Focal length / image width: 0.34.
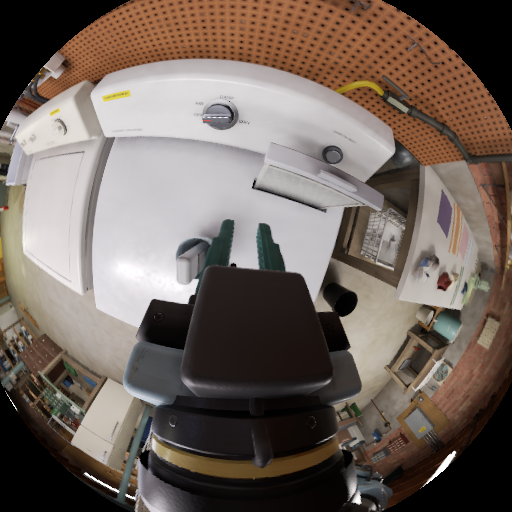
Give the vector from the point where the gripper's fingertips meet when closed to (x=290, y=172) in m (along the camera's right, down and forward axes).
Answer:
(0.061, -0.098, 0.065)

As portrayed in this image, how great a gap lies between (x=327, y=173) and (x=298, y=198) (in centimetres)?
22.8

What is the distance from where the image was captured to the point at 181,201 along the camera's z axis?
0.371 metres

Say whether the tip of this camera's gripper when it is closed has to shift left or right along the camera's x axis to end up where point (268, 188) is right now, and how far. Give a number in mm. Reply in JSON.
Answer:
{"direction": "right", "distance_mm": 40}

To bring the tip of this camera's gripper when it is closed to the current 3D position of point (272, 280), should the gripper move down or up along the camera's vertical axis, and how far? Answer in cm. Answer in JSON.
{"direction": "down", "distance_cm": 3.3}

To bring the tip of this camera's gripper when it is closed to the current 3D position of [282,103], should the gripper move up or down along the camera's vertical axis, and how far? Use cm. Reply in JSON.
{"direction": "up", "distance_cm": 23.3}

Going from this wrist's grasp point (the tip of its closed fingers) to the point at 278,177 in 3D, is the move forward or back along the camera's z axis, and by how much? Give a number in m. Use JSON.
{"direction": "forward", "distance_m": 0.115}

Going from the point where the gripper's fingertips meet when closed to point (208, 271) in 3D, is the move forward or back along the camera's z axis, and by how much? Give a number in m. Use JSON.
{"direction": "back", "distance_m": 0.119}

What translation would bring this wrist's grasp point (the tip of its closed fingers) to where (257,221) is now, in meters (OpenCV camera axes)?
(0.014, -0.055, 0.233)

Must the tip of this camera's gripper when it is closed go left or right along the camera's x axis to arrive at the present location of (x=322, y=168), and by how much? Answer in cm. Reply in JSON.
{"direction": "right", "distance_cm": 9.7}

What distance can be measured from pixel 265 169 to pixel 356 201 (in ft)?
0.538

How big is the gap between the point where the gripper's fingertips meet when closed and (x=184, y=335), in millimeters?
128

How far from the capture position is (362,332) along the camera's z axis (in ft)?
5.539

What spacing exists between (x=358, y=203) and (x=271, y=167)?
0.167 metres

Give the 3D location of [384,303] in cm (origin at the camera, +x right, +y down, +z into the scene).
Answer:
(157.2, 58.1, 163.7)

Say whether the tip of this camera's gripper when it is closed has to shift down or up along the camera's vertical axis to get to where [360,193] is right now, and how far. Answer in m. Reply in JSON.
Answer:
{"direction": "up", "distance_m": 0.063}

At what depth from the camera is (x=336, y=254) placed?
4.169ft

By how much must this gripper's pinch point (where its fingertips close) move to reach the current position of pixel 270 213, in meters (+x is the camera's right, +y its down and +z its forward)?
(0.044, -0.074, 0.232)

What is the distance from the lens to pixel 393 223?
1.161 meters

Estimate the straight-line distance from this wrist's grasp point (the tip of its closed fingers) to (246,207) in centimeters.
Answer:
24.0
